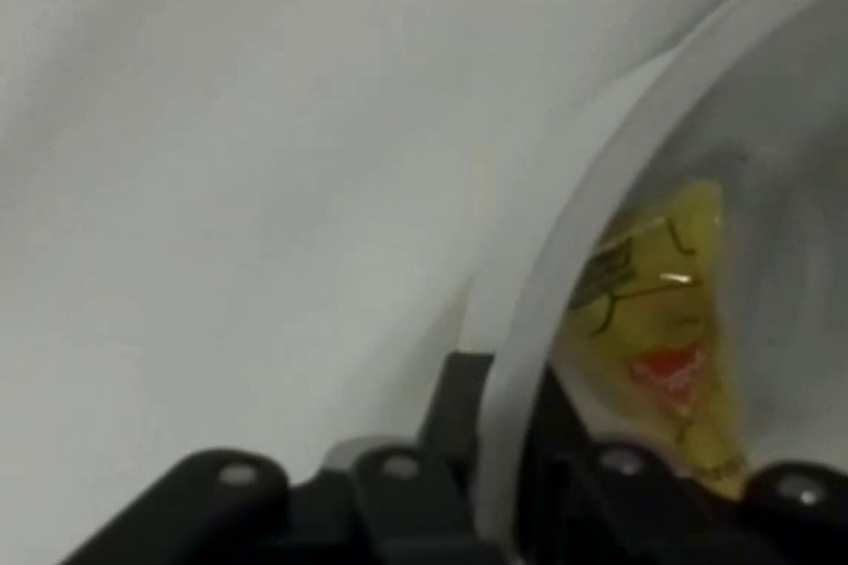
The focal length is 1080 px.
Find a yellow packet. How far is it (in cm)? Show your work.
Pixel: (642, 332)
Edge pixels: (568, 354), (722, 339)
Apparent size = sqrt((722 - 568)**2 + (354 - 339)**2) = 155 px
True size ~ 3.0 cm
Distance = focal length * true size / apparent size = 1080 * 3.0 / 155 = 20.9 cm
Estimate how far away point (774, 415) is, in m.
0.226
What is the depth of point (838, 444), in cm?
22.3
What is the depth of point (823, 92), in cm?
19.3
